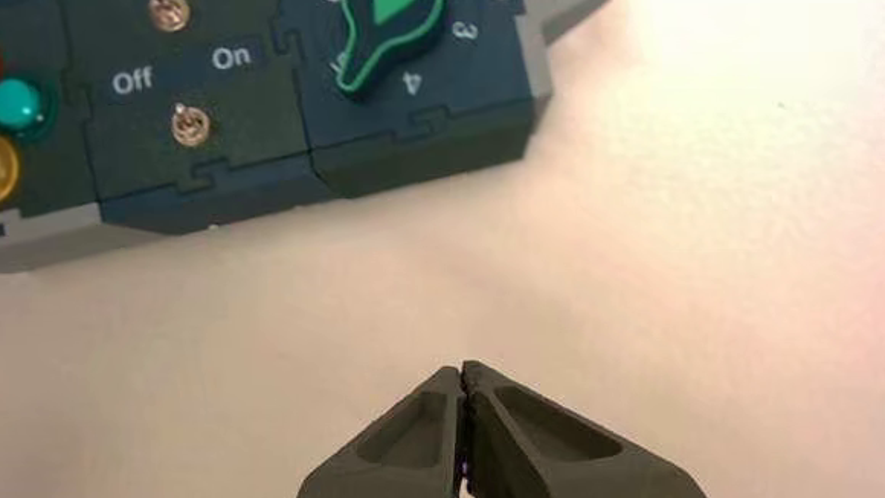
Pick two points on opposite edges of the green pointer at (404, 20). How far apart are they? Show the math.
Actual span ≈ 4.0 cm
Edges: (345, 17), (441, 22)
Span in the image = sqrt((441 - 345)^2 + (22 - 17)^2) = 96 px
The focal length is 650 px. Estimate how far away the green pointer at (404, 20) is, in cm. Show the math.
Depth = focal length * actual span / span in the image = 650 * 4.0 / 96 = 27.1 cm
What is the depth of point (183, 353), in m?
0.373
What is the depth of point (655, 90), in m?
0.364
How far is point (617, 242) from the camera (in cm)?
36.2
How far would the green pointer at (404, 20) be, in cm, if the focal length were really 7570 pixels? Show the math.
Depth = focal length * actual span / span in the image = 7570 * 4.0 / 96 = 315.4 cm
